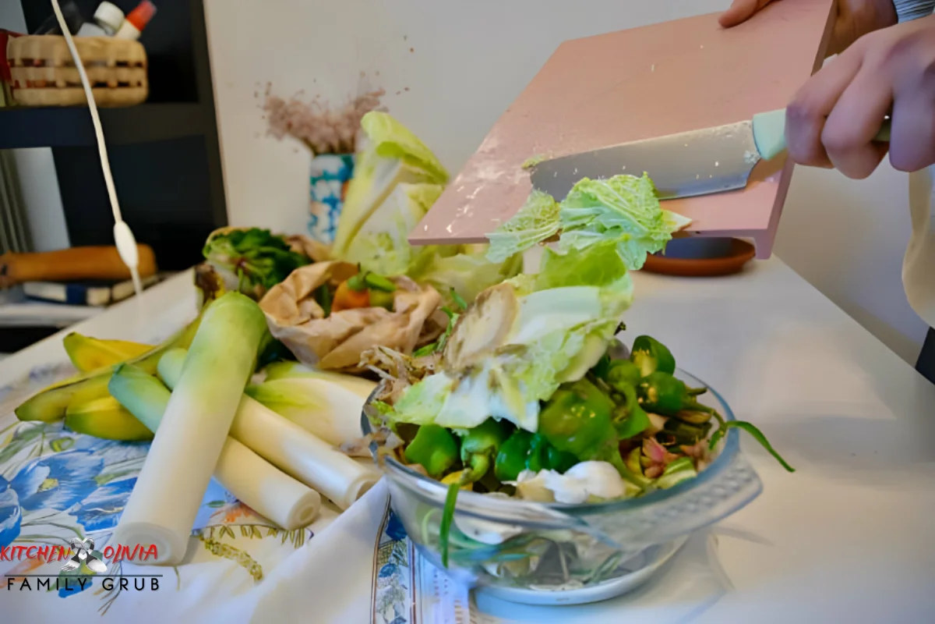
Operator: What is the longest measurement of the chef knife at column 679, row 159? Answer in a sentence.
Robot: The maximum extent of the chef knife at column 679, row 159 is roughly 291 millimeters.
Operator: For the glass bowl at column 571, row 530 and the chef knife at column 679, row 159, whose distance to the camera is larger? Answer in a sentence.
Robot: When the glass bowl at column 571, row 530 and the chef knife at column 679, row 159 are compared by camera distance, the farther is the chef knife.
Operator: Quick one: depth of the leek at column 195, row 428? Answer in a sentence.
Robot: Measured from the camera, the leek at column 195, row 428 is 649 millimeters away.
Operator: Could you tell me the width of the chef knife at column 679, row 159? Answer in a sentence.
Robot: The chef knife at column 679, row 159 measures 51 millimeters across.
